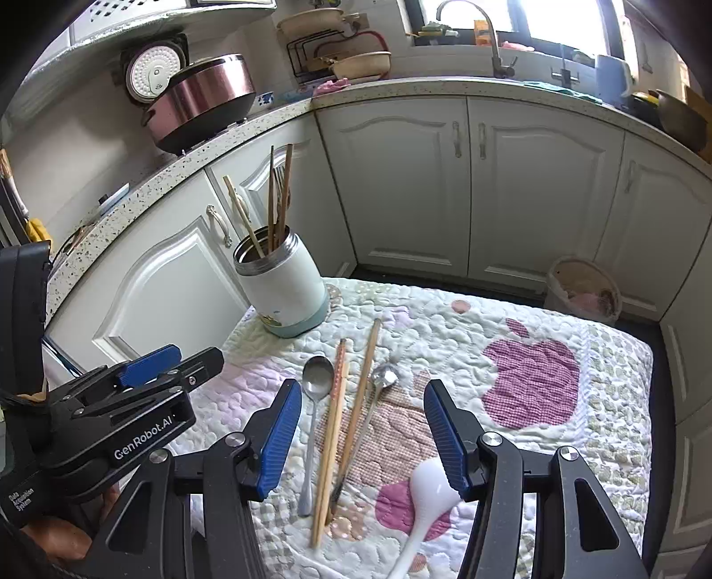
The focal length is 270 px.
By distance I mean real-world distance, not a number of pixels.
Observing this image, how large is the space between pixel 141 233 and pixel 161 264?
0.245 ft

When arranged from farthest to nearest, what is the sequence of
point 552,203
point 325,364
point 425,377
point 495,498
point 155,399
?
point 552,203 → point 325,364 → point 425,377 → point 155,399 → point 495,498

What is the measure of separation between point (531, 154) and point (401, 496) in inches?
31.52

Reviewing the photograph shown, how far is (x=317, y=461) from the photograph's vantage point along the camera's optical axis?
253 millimetres

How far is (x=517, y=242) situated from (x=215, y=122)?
37.15 inches

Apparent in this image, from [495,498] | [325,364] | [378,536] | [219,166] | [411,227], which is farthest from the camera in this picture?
[411,227]

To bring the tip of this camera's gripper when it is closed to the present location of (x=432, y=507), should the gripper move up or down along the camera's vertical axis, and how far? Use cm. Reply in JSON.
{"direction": "down", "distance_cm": 13.4}

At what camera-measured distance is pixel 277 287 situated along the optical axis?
0.313m

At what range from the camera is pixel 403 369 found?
11.97 inches

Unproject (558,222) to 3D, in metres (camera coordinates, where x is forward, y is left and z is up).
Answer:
(0.636, -0.609, 0.286)

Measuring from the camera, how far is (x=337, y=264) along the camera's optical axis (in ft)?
3.338

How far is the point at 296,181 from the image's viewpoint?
0.702 metres

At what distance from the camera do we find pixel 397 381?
0.969 ft

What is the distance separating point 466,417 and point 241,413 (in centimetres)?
29.5

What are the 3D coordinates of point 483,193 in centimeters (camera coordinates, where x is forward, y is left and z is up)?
(69.6, -37.0, 36.5)

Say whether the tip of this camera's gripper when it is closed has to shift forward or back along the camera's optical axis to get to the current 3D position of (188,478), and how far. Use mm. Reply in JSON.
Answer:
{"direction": "back", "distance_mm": 69}

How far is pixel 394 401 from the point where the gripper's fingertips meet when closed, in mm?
165

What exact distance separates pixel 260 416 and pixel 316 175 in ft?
2.767

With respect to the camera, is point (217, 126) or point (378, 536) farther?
point (217, 126)

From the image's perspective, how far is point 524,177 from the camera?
592 mm

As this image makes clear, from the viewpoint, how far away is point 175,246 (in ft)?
1.411

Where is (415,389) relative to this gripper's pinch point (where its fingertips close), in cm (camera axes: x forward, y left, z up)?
(15.6, -6.1, -4.2)

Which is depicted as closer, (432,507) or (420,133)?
(432,507)

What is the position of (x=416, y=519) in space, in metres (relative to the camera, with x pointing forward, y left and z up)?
(0.195, -0.052, -0.184)

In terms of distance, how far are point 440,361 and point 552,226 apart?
69.8cm

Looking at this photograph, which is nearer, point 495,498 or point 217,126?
point 495,498

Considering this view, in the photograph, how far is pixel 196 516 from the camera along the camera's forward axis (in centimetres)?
21.9
